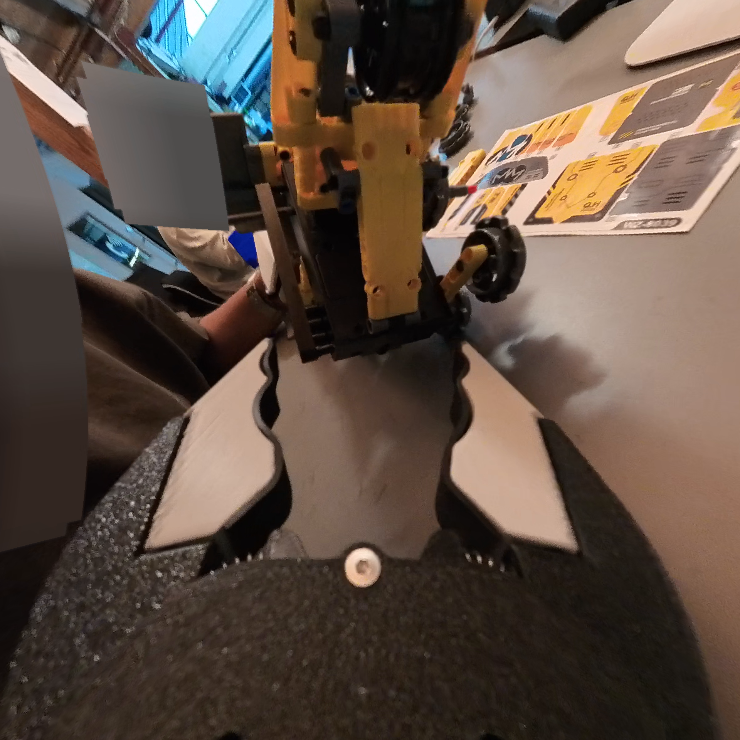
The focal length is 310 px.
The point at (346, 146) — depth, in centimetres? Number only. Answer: 11.7
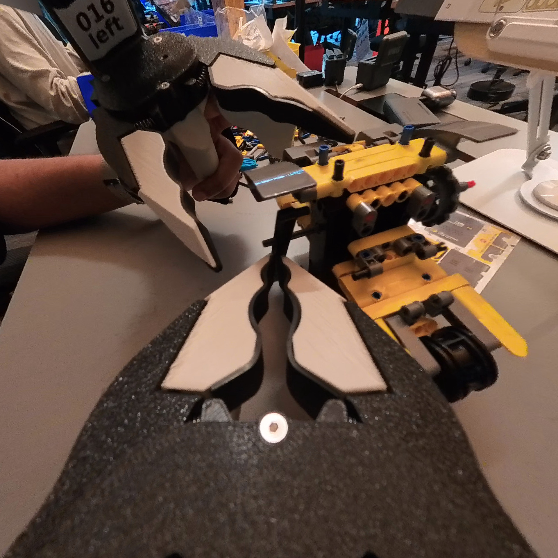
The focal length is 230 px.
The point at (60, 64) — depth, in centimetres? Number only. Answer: 84.8
